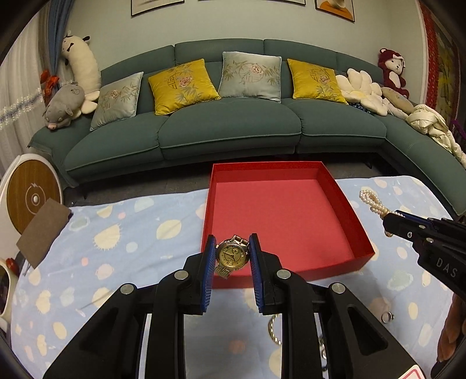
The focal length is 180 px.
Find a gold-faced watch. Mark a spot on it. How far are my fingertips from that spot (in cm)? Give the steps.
Where the fingertips would meet: pixel (233, 243), depth ~ 13.1 cm
Gold-faced watch: pixel (231, 256), depth ~ 11.2 cm
Ahead = object depth - fingertip depth = 11.2 - 13.1 = -1.9 cm
Right of the fingertips ~ -0.2 cm
Down from the fingertips ~ 0.4 cm
Total distance = sqrt(ahead**2 + right**2 + down**2) = sqrt((-1.9)**2 + (-0.2)**2 + 0.4**2) = 2.0 cm
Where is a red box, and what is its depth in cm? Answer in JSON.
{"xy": [361, 233], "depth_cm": 22.3}
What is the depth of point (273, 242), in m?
0.278
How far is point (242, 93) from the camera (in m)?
1.039
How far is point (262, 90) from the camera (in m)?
1.012
